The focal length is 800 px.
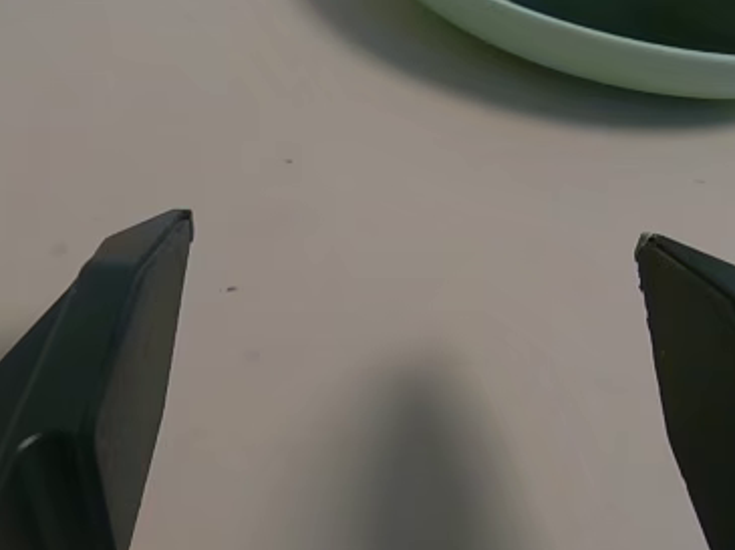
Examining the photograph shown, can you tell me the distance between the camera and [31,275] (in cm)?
17.3

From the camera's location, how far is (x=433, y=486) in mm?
144

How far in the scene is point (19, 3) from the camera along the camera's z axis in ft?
0.81

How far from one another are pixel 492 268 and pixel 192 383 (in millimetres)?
69

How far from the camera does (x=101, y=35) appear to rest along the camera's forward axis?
0.776 ft

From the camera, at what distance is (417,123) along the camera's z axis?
8.33 inches

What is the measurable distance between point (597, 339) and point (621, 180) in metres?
0.05

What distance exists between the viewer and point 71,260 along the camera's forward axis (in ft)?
0.58

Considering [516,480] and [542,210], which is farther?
[542,210]

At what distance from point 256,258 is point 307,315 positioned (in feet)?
0.06

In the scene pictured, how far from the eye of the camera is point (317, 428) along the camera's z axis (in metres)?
0.15

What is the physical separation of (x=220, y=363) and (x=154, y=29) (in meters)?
0.13

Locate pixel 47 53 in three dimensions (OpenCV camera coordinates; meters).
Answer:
(-0.095, -0.066, 0.229)

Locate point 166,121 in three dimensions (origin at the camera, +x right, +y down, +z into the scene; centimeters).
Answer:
(-5.4, -4.1, 20.9)

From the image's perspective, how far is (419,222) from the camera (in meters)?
0.19

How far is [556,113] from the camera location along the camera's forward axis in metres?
0.22

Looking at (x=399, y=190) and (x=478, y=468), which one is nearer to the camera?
(x=478, y=468)

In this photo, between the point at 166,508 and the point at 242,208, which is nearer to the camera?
the point at 166,508

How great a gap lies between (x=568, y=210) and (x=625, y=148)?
31 mm

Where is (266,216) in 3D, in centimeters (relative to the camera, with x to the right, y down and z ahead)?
(-2.4, -1.4, 18.8)
